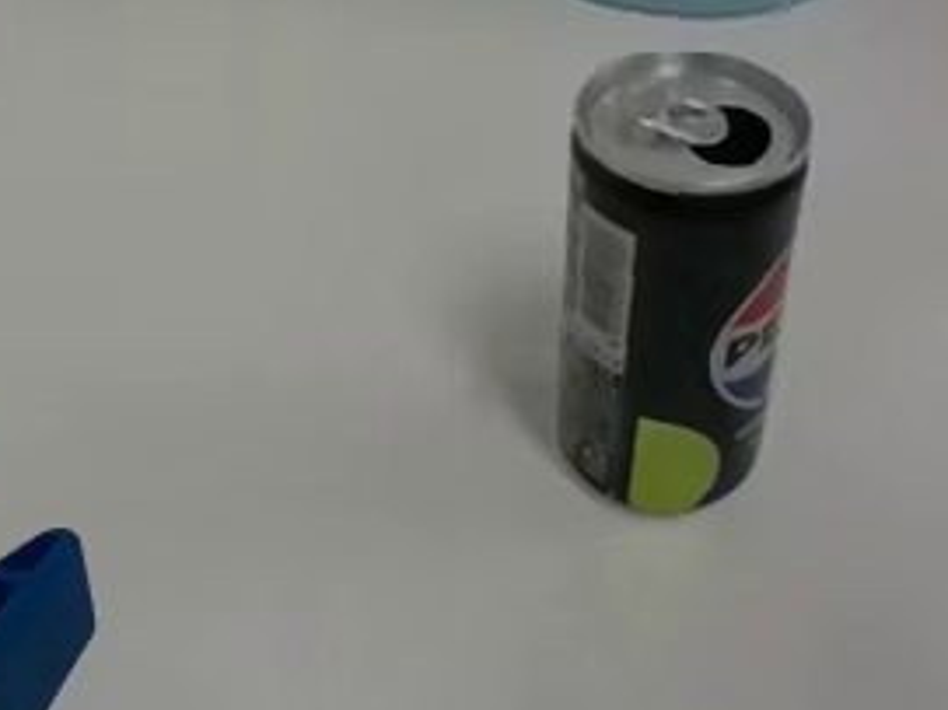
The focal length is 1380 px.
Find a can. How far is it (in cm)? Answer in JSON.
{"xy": [683, 208], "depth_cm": 28.5}
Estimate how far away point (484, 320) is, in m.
0.398
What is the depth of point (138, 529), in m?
0.332
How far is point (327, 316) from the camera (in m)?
0.397
